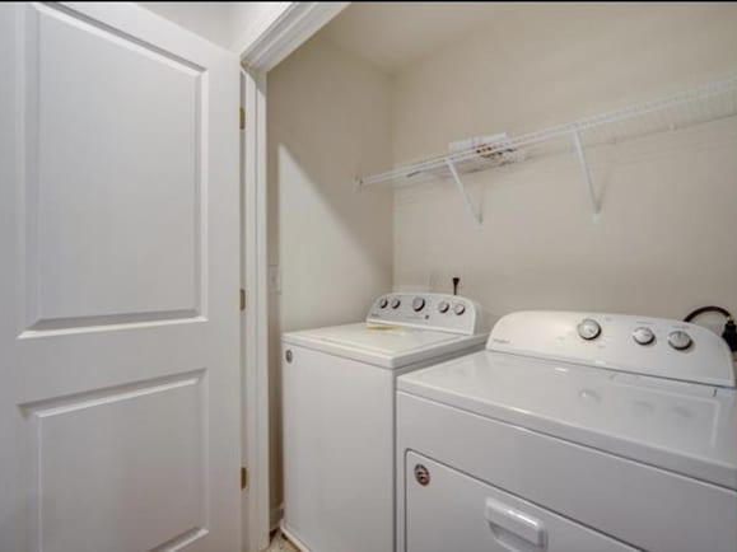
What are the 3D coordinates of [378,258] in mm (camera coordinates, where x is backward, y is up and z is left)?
(-2081, 101, -64)

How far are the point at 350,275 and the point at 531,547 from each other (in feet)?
4.56

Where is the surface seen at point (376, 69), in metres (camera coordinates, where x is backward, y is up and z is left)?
(-1.40, 0.82, -0.03)

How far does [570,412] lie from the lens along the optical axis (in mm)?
795

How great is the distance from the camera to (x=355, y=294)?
1.97m

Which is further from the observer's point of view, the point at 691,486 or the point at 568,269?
the point at 568,269

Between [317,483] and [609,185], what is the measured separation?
164 centimetres

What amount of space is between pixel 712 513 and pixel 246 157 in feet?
5.43

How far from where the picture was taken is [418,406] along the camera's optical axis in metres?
1.03

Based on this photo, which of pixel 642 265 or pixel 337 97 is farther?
pixel 337 97

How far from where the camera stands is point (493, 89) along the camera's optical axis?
130 centimetres

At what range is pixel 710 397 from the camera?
2.86 ft

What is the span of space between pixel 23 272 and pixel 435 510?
4.19ft

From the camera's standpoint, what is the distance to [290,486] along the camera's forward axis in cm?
156

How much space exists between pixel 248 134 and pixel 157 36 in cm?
45

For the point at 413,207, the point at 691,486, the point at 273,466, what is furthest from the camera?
the point at 413,207

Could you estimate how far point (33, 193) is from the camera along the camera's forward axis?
0.94 meters

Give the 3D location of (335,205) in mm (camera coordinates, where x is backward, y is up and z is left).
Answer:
(-1876, 374, 172)

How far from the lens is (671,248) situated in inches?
46.1

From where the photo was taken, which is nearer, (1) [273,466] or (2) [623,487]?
(2) [623,487]

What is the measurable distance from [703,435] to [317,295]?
4.84 ft

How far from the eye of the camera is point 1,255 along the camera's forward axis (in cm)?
92

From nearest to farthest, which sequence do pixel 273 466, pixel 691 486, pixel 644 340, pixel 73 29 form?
1. pixel 691 486
2. pixel 73 29
3. pixel 644 340
4. pixel 273 466
